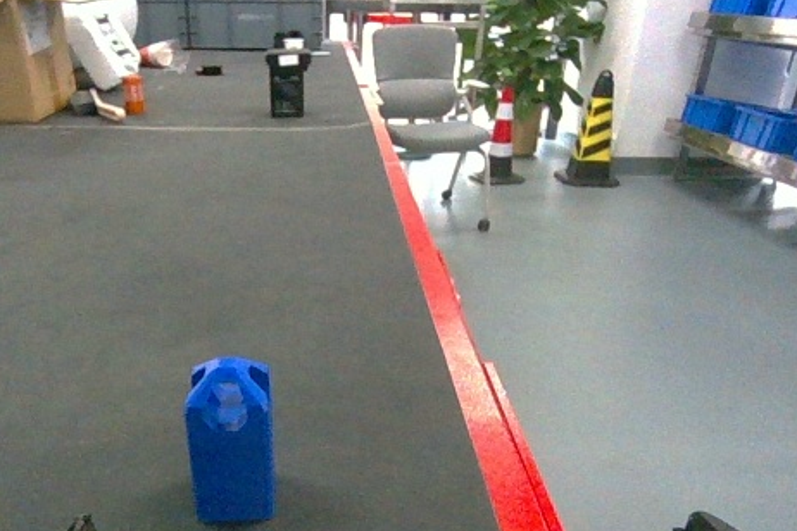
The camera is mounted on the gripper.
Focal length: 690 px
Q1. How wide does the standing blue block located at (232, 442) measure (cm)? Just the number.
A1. 4.6

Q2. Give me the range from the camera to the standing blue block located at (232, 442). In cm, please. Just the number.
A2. 37.9

